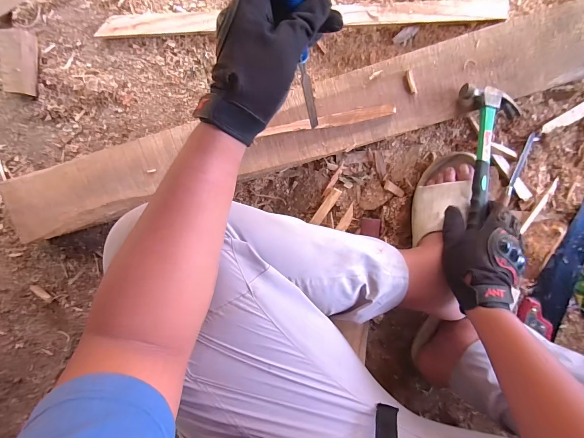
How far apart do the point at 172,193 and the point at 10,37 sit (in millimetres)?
523

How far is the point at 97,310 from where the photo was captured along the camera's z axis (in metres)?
0.272

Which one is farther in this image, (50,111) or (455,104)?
(50,111)

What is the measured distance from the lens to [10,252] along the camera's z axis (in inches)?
23.80

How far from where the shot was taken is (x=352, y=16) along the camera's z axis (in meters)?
0.536

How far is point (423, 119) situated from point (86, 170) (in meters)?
0.587

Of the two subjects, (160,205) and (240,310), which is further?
(240,310)

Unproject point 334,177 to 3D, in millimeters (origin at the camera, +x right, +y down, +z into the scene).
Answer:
(81, -76, 565)

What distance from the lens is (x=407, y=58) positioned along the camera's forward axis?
0.490 m

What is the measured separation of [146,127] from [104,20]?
0.194m

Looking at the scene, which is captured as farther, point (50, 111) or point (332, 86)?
point (50, 111)

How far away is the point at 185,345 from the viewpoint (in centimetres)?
30.1

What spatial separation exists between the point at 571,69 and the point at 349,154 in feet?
1.250

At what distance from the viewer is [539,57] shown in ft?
1.582

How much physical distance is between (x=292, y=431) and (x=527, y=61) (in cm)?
63.8

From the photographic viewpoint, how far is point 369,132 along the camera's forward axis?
1.675ft

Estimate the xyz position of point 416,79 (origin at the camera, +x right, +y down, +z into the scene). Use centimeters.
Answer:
(20.6, -22.9, 49.4)

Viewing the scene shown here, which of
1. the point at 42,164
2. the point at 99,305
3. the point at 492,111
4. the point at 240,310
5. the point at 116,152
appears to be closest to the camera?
the point at 99,305

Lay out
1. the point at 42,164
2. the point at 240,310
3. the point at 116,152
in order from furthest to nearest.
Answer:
the point at 42,164 → the point at 116,152 → the point at 240,310

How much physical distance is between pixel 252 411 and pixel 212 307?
125 mm

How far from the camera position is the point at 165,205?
0.281 meters

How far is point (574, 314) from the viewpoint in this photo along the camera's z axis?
584 millimetres

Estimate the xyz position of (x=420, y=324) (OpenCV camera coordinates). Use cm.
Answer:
(26.4, 21.7, 61.1)
